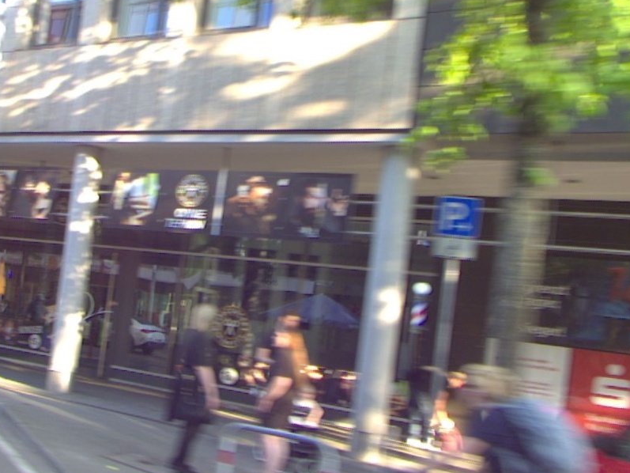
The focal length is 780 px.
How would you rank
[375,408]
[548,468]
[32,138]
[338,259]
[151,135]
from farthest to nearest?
[338,259] → [32,138] → [151,135] → [375,408] → [548,468]

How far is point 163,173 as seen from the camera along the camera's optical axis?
13.7 m

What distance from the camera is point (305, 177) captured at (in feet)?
35.3

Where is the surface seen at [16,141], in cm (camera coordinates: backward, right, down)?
(-1254, -494, -153)

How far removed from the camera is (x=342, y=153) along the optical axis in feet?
35.9

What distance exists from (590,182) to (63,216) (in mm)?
7787

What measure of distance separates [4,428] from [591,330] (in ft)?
27.3

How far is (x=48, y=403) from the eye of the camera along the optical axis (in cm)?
1052

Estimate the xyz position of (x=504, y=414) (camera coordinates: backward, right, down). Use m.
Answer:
(-4.00, 0.93, 0.86)

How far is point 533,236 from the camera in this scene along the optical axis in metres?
5.61

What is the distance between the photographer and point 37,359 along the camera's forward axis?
16.0 m

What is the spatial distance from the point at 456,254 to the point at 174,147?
467 cm

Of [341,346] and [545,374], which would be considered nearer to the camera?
[545,374]

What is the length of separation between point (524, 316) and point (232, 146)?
6381 millimetres

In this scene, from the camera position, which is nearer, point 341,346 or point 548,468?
point 548,468

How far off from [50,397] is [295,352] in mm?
5306

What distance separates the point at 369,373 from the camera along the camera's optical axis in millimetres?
9862

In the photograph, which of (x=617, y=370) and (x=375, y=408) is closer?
(x=375, y=408)

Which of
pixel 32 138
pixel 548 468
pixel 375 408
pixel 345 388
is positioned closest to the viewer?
pixel 548 468

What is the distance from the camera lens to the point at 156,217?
1158 centimetres

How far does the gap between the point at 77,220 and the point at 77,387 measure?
3.01m

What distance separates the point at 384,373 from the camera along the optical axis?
9.89 metres

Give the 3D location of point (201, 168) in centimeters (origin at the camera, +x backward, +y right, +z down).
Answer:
(-1288, -188, -108)
